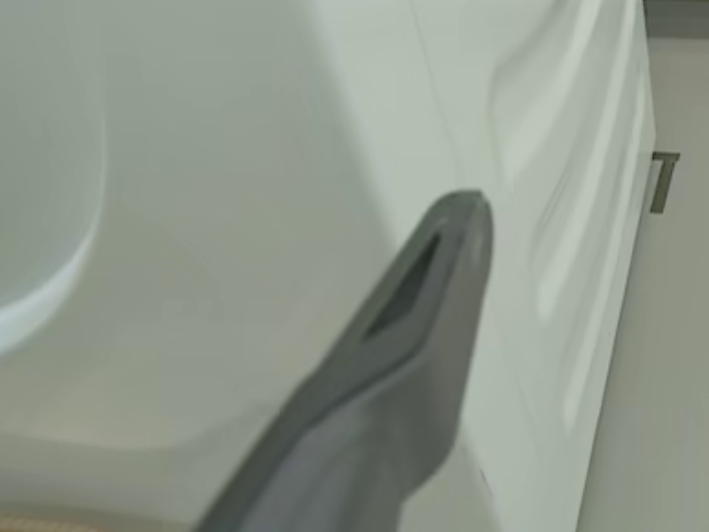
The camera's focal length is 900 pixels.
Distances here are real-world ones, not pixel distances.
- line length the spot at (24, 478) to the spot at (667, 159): 0.562 meters
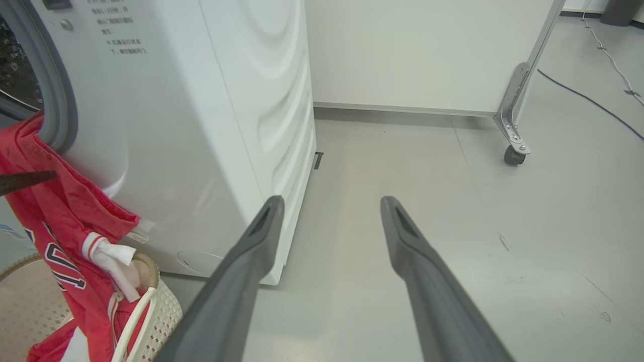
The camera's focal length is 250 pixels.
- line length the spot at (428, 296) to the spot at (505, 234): 0.628 meters
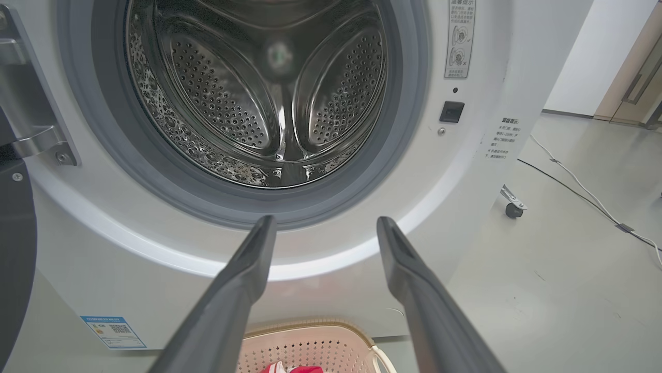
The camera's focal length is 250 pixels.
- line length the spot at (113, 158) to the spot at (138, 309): 0.240 meters
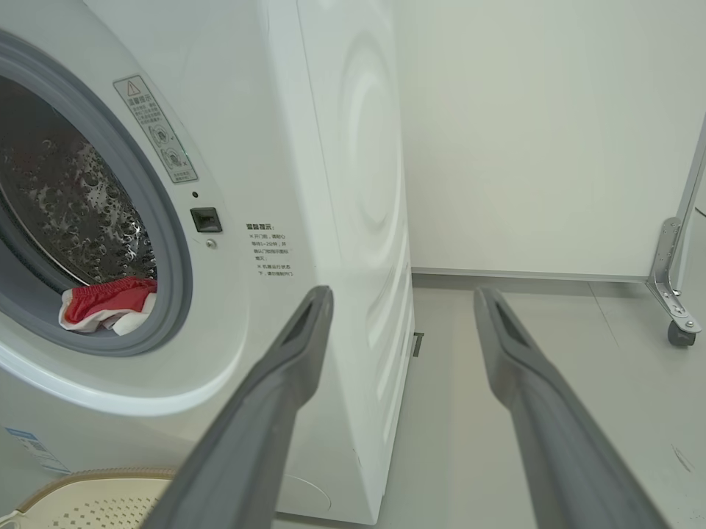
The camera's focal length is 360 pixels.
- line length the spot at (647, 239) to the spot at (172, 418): 0.995 meters
